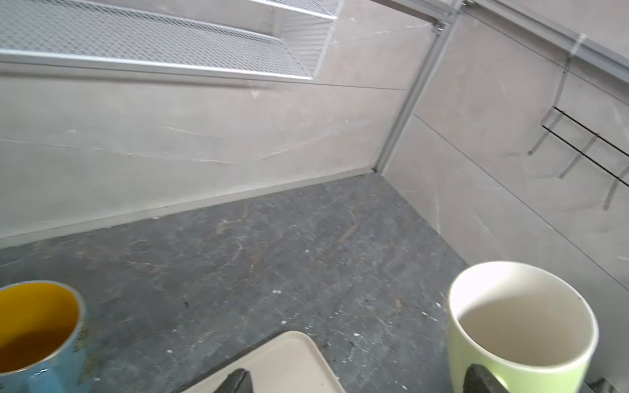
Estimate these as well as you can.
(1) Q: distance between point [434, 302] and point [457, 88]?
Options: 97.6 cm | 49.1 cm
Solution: 49.1 cm
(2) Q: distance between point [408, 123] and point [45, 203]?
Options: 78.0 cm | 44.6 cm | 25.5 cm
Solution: 78.0 cm
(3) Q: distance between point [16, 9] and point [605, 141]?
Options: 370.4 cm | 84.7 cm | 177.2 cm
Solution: 84.7 cm
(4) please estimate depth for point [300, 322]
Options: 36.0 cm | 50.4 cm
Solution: 50.4 cm
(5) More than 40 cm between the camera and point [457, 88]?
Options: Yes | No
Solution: Yes
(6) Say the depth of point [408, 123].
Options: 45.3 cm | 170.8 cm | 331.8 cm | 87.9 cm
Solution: 87.9 cm
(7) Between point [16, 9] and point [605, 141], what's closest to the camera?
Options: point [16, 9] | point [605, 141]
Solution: point [16, 9]
